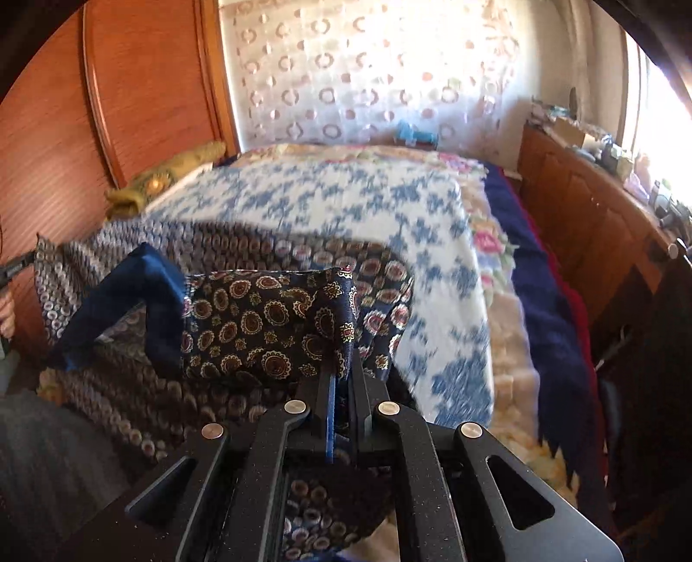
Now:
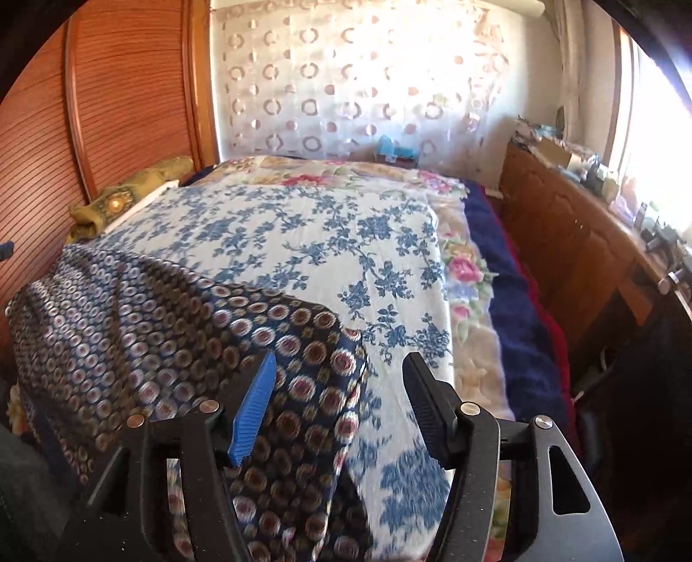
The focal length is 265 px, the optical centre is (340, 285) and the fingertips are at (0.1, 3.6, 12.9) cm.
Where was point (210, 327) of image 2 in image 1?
[272, 257]
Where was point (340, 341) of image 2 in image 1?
[392, 257]
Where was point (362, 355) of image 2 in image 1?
[410, 272]
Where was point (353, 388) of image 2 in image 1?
[405, 290]
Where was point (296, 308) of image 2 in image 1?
[349, 242]
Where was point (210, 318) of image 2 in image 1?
[271, 251]
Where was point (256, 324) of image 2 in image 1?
[315, 251]
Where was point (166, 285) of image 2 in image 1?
[224, 237]
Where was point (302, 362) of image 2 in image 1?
[359, 274]
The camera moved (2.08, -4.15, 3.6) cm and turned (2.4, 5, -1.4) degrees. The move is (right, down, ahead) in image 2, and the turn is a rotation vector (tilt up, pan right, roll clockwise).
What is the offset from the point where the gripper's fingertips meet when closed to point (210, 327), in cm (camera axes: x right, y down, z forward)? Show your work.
In image 1: (272, 257)
Lens distortion: too large to triangulate
Estimated depth ~ 18.2 cm
Right of the camera ~ -9.8 cm
Down from the camera ~ 3.1 cm
From the fingertips = (right, down, depth) - fingertips = (-9.8, 3.1, 18.2) - (0.1, 3.6, 12.9) = (-9.9, -0.5, 5.3) cm
Would closing now pinch that exact spot? no
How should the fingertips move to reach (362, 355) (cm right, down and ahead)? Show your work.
In image 1: (410, 272)
Lens distortion: small
With the camera's turn undone = (410, 272) rotated by (-2.4, -5, 1.4) degrees = (386, 285)
Disparity in y = 285 - 355 = -70 px
Pixels from centre = 285 - 285 = 0 px
Depth = (focal length * move down - pixels from centre * move ahead) / disparity = (265 * (-4.15) - 0 * 3.6) / (-70) = (-1099.75 - 0) / (-70) = -1099.75 / (-70) = 15.7 cm
Right of the camera = (x - centre x) * depth / focal length = (362 - 340) * 15.7 / 265 = 1.3 cm
Down from the camera = (y - centre y) * depth / focal length = (355 - 285) * 15.7 / 265 = 4.1 cm
From the fingertips = (right, down, depth) - fingertips = (1.3, 4.1, 15.7) - (0.1, 3.6, 12.9) = (1.2, 0.5, 2.8) cm
Would closing now pinch that exact spot? no
